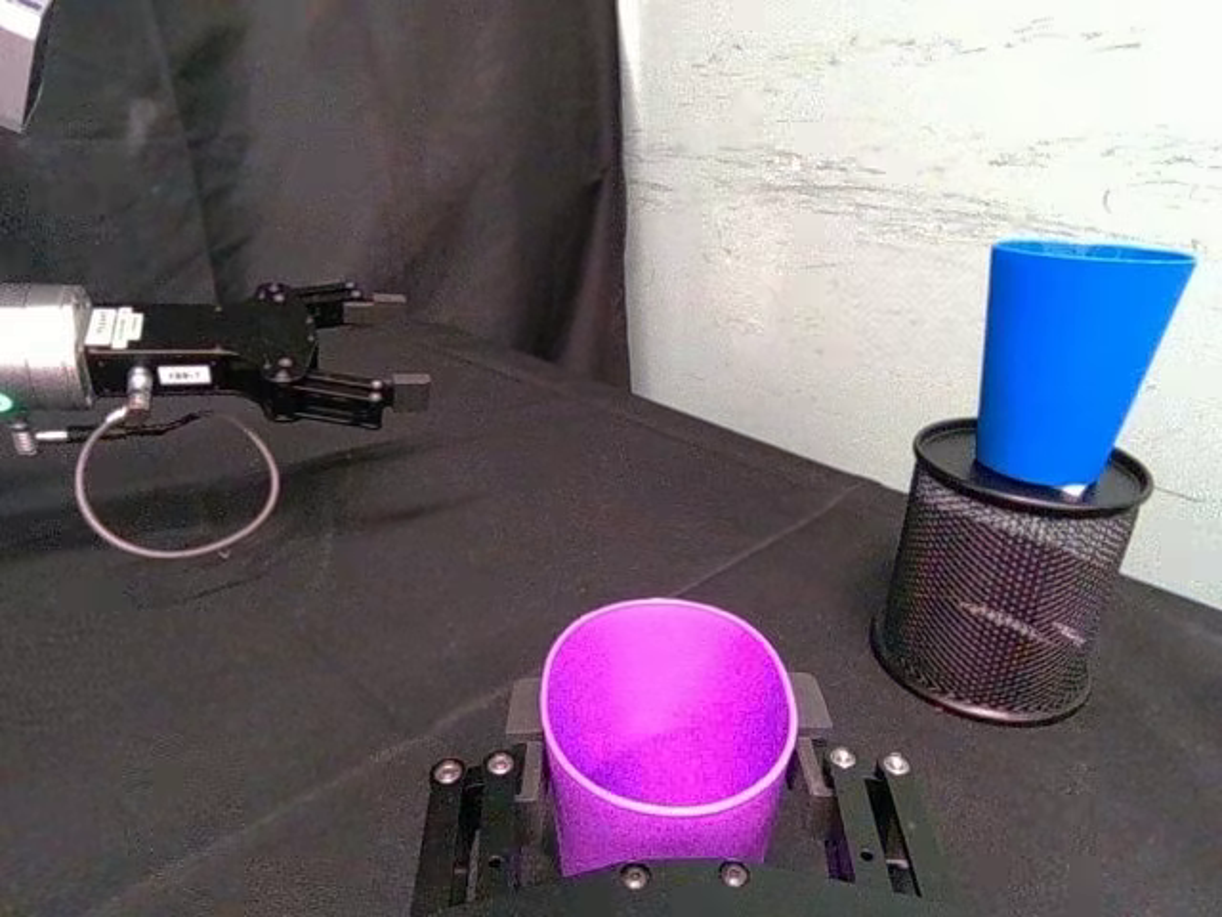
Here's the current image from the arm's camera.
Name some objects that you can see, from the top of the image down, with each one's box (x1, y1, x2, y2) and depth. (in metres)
1. blue cup: [978, 241, 1195, 487], 0.248 m
2. black mesh pen holder: [871, 420, 1153, 724], 0.276 m

